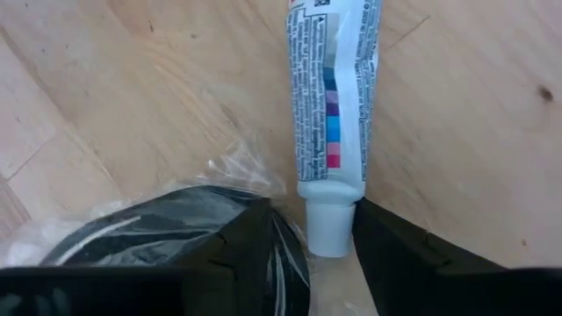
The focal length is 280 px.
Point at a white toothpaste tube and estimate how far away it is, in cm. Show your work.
Position in the image: (332, 25)
Opposite edges: (294, 125), (369, 129)
Size in the image = sqrt((369 - 294)**2 + (129 - 125)**2) = 75 px
Physical size ~ 2.1 cm
Distance from the camera = focal length * physical size / size in the image = 280 * 2.1 / 75 = 7.8 cm
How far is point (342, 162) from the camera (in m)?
0.08
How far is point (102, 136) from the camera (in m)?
0.12
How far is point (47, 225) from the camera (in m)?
0.12
